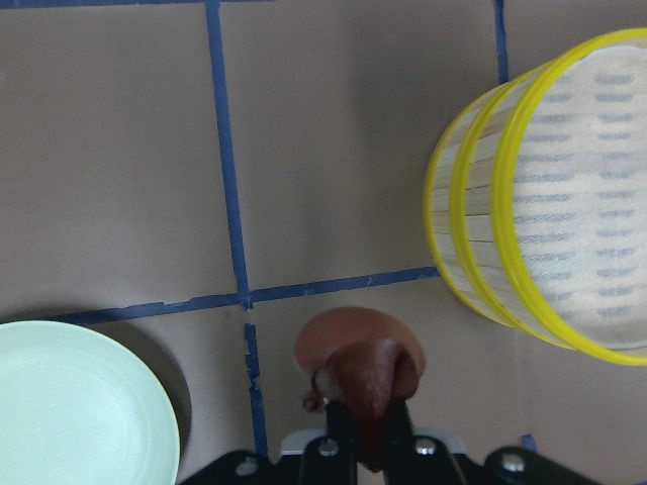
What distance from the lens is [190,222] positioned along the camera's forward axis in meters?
0.372

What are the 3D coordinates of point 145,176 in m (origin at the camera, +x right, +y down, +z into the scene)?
(-0.141, -0.053, 0.365)

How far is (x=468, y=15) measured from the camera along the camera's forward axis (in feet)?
1.328

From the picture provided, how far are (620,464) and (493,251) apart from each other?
1.032ft

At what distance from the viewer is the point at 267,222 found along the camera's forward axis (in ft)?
1.257

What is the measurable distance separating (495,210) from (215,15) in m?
0.262

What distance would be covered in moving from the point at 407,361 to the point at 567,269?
8.88 inches

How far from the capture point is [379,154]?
1.302 feet

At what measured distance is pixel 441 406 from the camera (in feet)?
1.368

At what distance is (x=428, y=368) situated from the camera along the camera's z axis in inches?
16.27

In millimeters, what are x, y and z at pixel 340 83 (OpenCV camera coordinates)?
(12, -133, 388)

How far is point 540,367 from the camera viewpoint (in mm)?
433

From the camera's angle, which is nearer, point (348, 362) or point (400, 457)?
point (400, 457)

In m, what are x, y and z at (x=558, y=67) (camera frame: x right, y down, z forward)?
(0.142, -0.108, 0.286)

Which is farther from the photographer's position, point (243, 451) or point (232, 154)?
point (232, 154)

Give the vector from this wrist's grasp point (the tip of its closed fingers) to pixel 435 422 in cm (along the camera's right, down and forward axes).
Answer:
(8.4, 10.1, 25.7)

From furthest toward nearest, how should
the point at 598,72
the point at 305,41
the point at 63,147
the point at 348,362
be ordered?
1. the point at 305,41
2. the point at 63,147
3. the point at 598,72
4. the point at 348,362

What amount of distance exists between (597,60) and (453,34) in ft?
0.417

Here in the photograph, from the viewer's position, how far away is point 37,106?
350 millimetres

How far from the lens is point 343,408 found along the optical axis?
0.140 meters

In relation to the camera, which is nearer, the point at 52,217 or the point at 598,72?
the point at 598,72

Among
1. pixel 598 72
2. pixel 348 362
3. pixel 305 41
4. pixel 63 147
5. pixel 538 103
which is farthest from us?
pixel 305 41

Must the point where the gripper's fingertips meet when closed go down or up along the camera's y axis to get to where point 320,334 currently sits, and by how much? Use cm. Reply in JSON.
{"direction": "up", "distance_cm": 2.4}

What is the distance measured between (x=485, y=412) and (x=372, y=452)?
1.063 feet

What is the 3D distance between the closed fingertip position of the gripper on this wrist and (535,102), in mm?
223

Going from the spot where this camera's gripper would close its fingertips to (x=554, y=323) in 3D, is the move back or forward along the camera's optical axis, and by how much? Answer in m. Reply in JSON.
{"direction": "forward", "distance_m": 0.135}

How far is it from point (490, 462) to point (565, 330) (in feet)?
0.720
